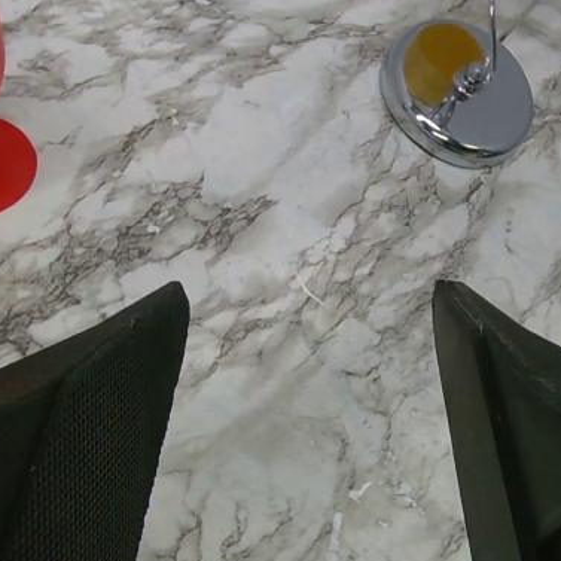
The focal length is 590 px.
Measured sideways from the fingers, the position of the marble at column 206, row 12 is 9.9 centimetres to the left.
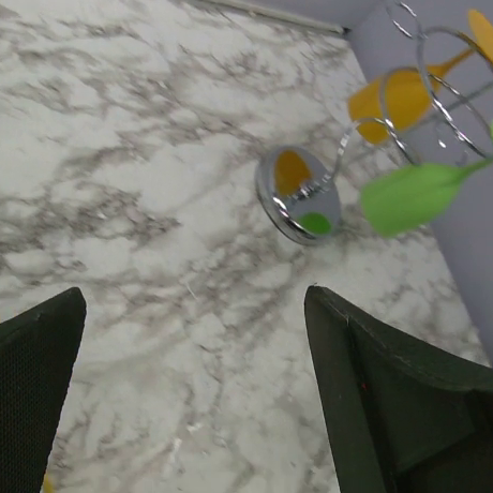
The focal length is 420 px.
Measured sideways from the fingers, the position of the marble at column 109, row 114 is 10.5 centimetres to the left.
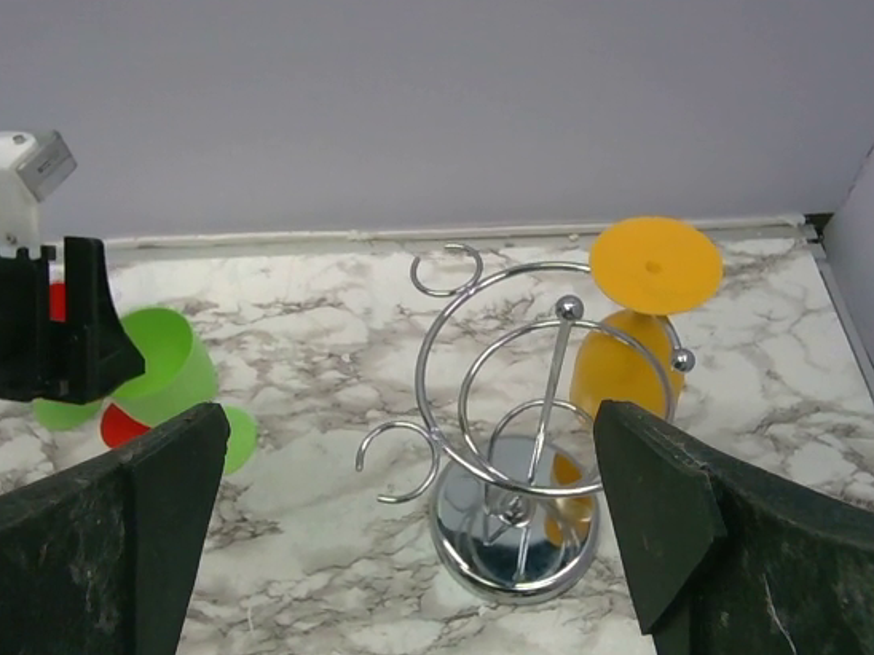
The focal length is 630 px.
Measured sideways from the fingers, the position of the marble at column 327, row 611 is 8.4 centimetres to the left.
